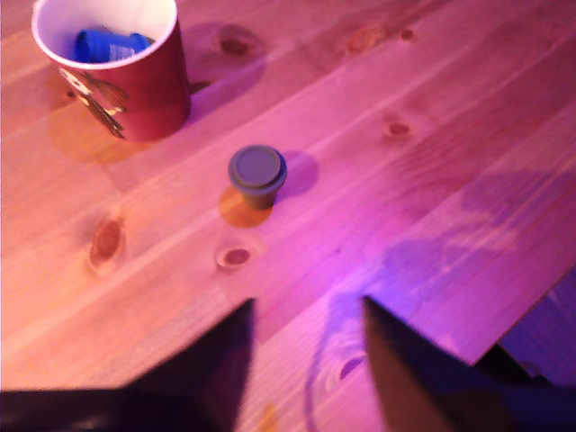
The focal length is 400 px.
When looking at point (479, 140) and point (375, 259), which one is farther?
point (479, 140)

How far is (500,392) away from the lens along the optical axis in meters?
0.053

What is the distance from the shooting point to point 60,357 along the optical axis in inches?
9.29

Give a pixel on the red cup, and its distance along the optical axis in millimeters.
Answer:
[145,90], 248 millimeters

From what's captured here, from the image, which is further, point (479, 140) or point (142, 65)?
point (479, 140)

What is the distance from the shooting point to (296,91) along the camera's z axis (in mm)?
324

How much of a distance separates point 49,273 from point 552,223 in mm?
336

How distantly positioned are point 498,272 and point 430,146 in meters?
0.103

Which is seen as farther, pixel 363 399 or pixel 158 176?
pixel 158 176

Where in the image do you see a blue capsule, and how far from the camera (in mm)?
(111,43), 264 mm

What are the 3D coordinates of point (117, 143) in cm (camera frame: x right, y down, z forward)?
(-12.6, -5.6, 29.6)

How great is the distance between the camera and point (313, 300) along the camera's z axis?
0.839 ft

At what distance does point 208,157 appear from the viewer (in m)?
0.295

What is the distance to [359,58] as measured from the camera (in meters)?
0.340

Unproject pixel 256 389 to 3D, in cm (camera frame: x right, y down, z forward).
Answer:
(-2.0, 9.7, 23.4)

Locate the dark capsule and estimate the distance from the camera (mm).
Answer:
(258, 175), 243 mm

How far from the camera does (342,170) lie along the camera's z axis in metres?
0.296

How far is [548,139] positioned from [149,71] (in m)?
0.291

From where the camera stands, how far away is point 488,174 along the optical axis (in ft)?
0.981

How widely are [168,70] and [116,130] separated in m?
0.063
